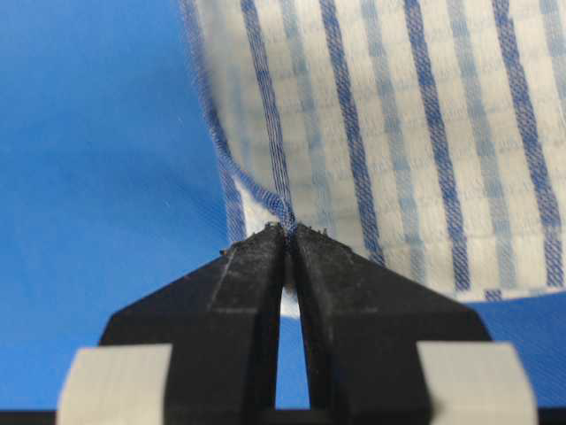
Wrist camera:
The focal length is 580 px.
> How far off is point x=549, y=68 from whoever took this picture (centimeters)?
18.7 centimeters, roughly.
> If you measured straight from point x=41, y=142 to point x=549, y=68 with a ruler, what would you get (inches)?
They're about 7.8 inches apart.
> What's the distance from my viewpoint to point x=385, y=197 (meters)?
The camera is 0.195 meters from point x=385, y=197.
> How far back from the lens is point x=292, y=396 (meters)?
Looks like 0.218 meters.
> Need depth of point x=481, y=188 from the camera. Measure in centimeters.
19.2 centimeters, roughly.
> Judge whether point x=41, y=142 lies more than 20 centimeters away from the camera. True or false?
True.
